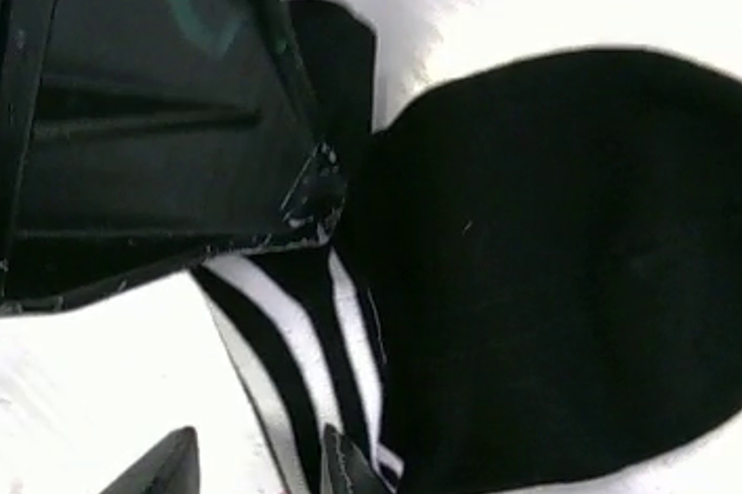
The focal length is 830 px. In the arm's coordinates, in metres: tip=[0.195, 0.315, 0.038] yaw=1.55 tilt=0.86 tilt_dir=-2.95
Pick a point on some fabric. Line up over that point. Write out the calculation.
Fabric: at (589, 251)
Going straight down, the gripper lands at: (295, 432)
Gap right in the picture ≈ 0.059 m
Gap up in the picture ≈ 0.037 m
Picture right, in the arm's axes = (cos(yaw), sin(yaw)) = (cos(1.55), sin(1.55)) = (0.021, 1.000)
Picture up, in the arm's axes = (-sin(yaw), cos(yaw)) = (-1.000, 0.021)
Move = gap right × picture right + gap up × picture up = 0.059 × (0.021, 1.000) + 0.037 × (-1.000, 0.021) = (-0.036, 0.060) m
Target = tip + move = (0.195, 0.315) + (-0.036, 0.060) = (0.159, 0.375) m
Length of the move = √((-0.036)² + 0.060²) = 0.070 m
Already lined up (within 0.02 m)? 0.070 ≥ 0.02, so no
